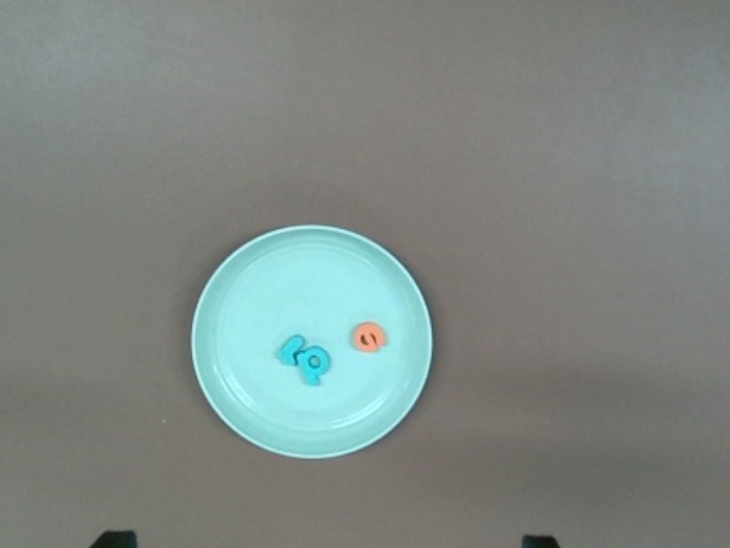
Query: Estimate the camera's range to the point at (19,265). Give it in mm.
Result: 551 mm
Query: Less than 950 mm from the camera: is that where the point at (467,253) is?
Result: Yes
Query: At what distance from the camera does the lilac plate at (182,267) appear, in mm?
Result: Not in view
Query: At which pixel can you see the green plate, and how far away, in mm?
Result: (252,304), 550 mm
